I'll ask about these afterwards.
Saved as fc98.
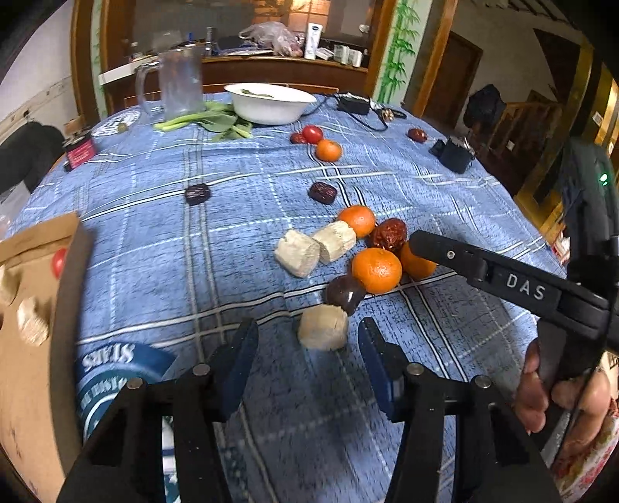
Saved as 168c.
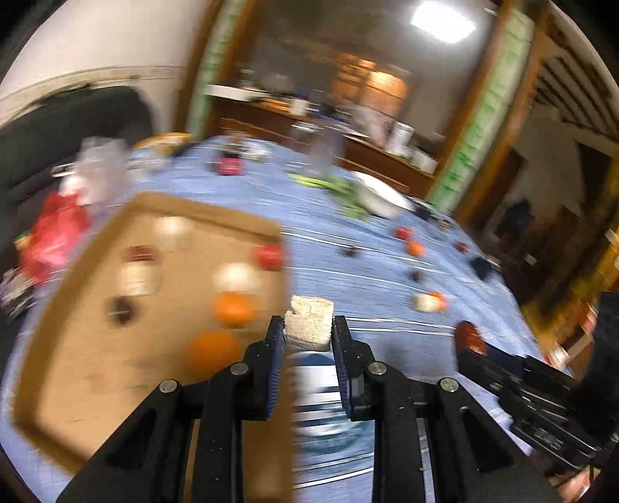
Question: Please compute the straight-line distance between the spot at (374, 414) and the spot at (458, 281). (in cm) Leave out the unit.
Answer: 48.4

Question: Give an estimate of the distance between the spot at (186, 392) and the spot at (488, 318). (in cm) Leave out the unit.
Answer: 52.5

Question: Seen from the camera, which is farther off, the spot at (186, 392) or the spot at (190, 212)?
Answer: spot at (190, 212)

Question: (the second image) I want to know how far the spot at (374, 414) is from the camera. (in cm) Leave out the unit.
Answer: 6.7

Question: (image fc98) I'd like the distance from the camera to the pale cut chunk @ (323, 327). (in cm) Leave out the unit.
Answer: 13.0

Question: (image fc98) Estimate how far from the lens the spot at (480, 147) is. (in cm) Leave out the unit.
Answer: 226.7

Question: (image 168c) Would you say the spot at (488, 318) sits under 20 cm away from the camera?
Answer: Nope.

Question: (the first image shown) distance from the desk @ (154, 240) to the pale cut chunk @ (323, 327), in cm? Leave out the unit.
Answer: 15.7

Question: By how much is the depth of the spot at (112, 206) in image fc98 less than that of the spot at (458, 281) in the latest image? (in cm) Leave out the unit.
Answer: 25.4

